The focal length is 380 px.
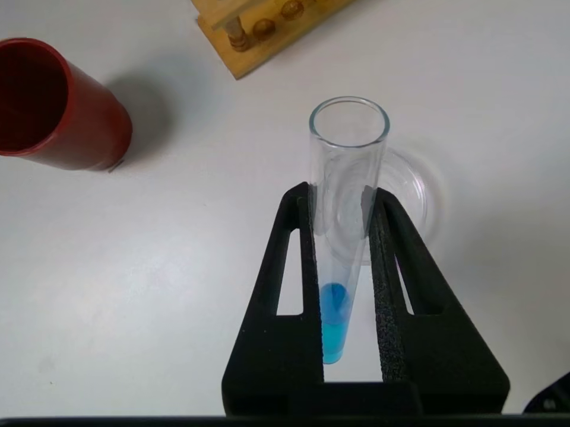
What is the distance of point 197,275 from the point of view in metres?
0.334

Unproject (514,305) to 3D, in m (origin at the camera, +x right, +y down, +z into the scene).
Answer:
(0.185, 0.074, 0.296)

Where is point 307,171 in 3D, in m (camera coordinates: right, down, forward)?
(0.020, -0.037, 0.329)

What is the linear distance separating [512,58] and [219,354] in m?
0.353

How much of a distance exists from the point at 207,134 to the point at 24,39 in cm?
14.1

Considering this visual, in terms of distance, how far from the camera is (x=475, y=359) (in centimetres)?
7.0

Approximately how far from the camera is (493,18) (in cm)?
31.7

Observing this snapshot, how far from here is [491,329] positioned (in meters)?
0.297

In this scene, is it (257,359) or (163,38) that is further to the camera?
(163,38)

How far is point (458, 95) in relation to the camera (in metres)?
0.316

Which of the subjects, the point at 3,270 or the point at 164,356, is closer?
the point at 164,356

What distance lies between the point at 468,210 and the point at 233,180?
0.657ft

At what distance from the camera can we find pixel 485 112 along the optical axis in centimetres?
31.2

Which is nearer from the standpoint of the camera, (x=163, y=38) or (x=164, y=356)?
(x=164, y=356)

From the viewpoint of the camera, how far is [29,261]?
0.357m

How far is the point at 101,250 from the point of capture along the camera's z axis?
1.142 ft

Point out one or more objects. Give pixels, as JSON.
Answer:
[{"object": "tube", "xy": [347, 142]}, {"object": "empty beaker", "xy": [413, 191]}]

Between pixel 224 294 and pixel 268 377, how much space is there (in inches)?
10.46
